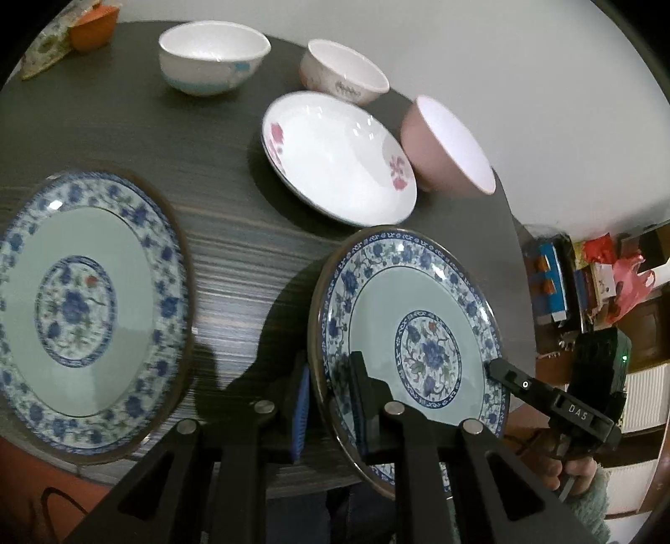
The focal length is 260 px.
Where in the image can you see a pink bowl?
(448, 151)

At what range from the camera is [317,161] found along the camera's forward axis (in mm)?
224

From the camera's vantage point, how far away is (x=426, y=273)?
0.206 m

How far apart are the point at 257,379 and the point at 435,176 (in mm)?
261

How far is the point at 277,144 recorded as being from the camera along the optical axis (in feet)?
0.663

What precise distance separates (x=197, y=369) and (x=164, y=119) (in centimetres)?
21.8

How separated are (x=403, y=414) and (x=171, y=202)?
193 millimetres

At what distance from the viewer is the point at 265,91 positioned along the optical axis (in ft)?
0.751

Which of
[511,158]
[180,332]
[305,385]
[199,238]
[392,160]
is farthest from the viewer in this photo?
[511,158]

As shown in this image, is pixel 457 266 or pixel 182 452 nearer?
pixel 182 452

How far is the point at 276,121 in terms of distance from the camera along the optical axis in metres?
0.198

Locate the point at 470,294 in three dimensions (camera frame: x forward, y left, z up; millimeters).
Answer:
(219, -131, -6)

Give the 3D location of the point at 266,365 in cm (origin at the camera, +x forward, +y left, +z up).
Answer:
(16.4, 4.3, -5.2)

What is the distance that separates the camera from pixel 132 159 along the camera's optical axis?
0.145 m

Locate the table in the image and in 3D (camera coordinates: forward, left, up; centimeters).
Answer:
[235,234], at (17.7, 6.9, 3.9)

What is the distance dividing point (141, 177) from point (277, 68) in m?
0.245

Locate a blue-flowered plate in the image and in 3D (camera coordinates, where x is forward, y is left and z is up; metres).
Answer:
(418, 317), at (0.191, -0.068, -0.022)

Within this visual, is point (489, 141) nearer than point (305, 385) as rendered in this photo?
No

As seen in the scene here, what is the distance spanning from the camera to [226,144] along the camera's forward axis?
0.190 m

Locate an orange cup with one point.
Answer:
(90, 27)

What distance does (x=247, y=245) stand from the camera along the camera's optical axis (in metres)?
0.179

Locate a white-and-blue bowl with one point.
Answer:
(213, 57)
